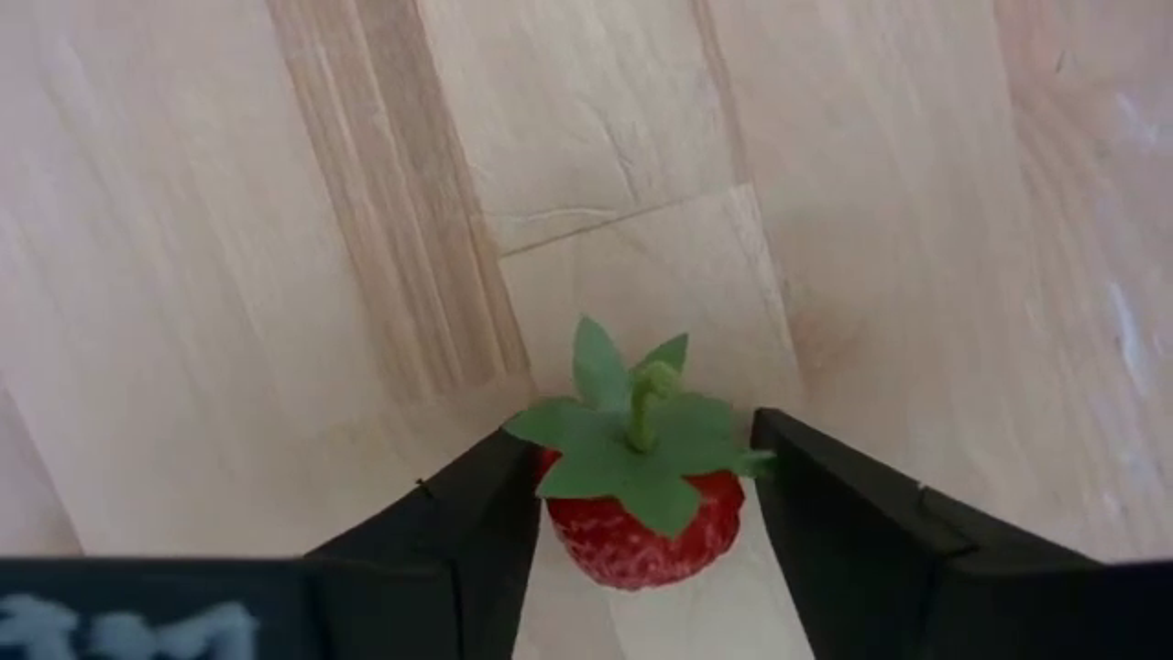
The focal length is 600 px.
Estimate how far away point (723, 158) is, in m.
0.101
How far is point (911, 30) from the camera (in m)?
0.098
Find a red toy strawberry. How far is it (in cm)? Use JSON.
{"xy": [646, 461], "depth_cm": 8.7}
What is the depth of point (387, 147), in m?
0.100
